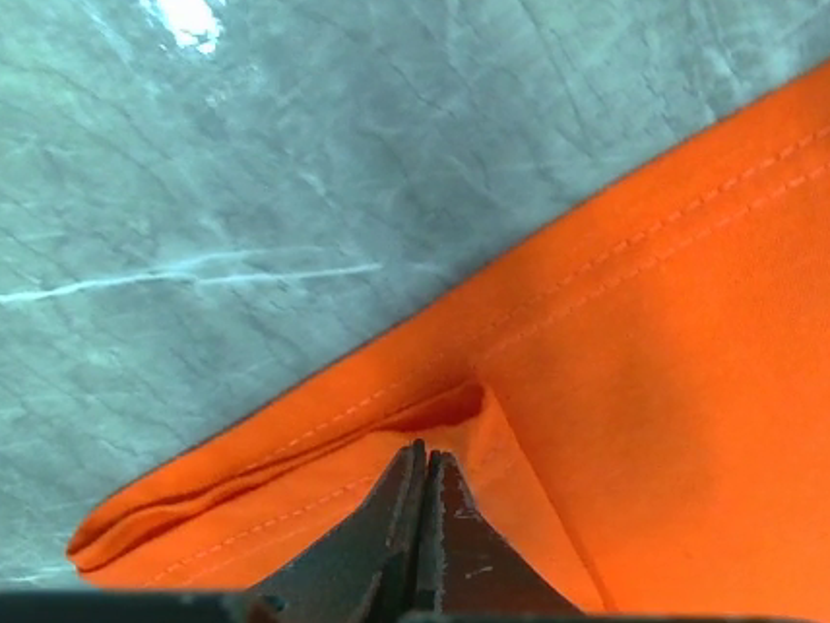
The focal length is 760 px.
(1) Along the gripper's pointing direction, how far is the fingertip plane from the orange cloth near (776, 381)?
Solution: Roughly 2.9 centimeters ahead of the tips.
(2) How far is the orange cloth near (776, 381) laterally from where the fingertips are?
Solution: Looks like 7.8 centimeters right.
